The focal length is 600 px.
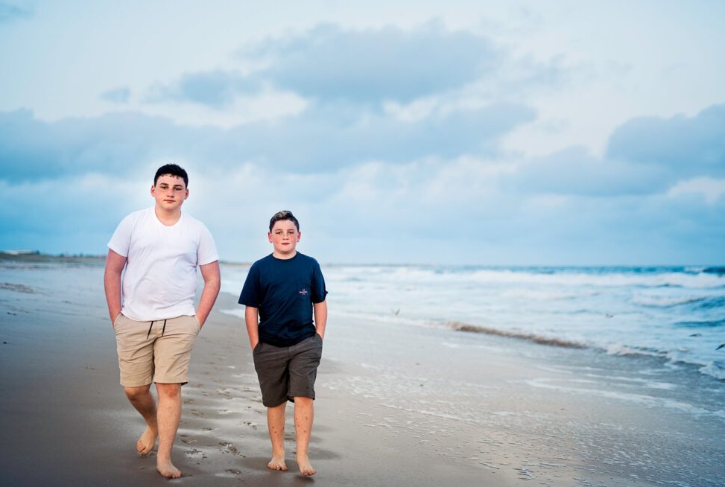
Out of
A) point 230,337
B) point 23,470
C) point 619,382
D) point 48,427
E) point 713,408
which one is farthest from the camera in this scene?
point 230,337

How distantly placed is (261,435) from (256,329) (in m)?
1.09

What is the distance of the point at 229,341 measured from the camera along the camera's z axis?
32.0 feet

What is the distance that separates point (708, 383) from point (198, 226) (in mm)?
7790

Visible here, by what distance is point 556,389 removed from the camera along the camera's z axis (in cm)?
766

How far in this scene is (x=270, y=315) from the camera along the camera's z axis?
396 centimetres

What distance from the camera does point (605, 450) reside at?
5.02 m

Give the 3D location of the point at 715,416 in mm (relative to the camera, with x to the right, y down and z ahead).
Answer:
(3853, 1891, 6592)

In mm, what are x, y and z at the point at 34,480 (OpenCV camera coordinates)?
(-1856, 1344, 3431)

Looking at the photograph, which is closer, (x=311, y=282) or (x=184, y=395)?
(x=311, y=282)

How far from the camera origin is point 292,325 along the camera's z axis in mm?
3947

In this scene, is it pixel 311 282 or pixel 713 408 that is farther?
pixel 713 408

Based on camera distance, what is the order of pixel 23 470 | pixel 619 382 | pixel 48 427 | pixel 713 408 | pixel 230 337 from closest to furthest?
pixel 23 470 < pixel 48 427 < pixel 713 408 < pixel 619 382 < pixel 230 337

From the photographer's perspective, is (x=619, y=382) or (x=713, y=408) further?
(x=619, y=382)

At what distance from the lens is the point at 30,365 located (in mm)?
5925

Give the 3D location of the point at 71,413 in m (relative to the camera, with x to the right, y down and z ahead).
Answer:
(-2.24, 1.31, 4.67)

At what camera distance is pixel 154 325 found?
373 cm

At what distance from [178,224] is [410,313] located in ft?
48.1

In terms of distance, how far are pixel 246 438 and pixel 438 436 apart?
1608 mm

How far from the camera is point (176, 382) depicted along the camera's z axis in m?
3.72

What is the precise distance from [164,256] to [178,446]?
4.56ft

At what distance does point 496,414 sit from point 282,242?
3.34 m

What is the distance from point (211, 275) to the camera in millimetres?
3896
